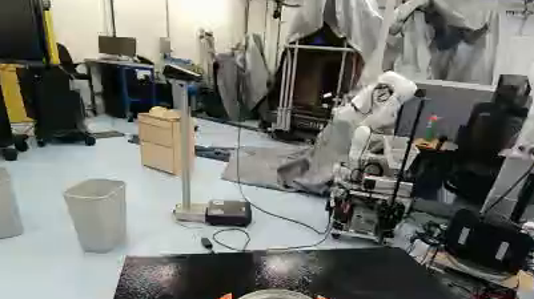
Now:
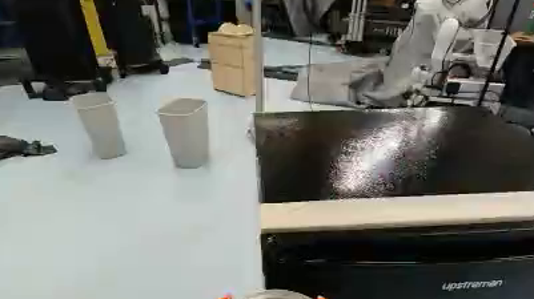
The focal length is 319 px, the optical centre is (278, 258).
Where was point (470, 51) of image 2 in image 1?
[381, 152]
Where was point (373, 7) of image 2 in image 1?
[298, 104]
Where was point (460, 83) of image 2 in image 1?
[375, 180]
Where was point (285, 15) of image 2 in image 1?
[220, 101]
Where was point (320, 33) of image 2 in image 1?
[252, 120]
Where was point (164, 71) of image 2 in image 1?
[89, 142]
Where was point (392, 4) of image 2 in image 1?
[314, 104]
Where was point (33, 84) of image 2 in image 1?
out of view
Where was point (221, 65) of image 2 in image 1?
[151, 143]
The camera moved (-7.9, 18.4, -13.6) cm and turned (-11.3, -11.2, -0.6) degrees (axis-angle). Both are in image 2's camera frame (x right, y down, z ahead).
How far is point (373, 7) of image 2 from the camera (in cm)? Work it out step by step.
Same point in image 1: (298, 104)
Lens distortion: small
Without the rotation = (298, 104) rotated by (11.3, 11.2, 0.6) degrees = (372, 10)
Parallax in y = 10 - 7 = 3 px, too small to triangulate
Estimated depth ≈ 465.2 cm
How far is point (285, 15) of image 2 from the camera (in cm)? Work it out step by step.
Same point in image 1: (220, 101)
Lens distortion: small
Without the rotation = (220, 101) rotated by (11.3, 11.2, 0.6) degrees = (282, 16)
Parallax in x = 282 - 285 = -3 px, too small to triangulate
Estimated depth ≈ 670.3 cm
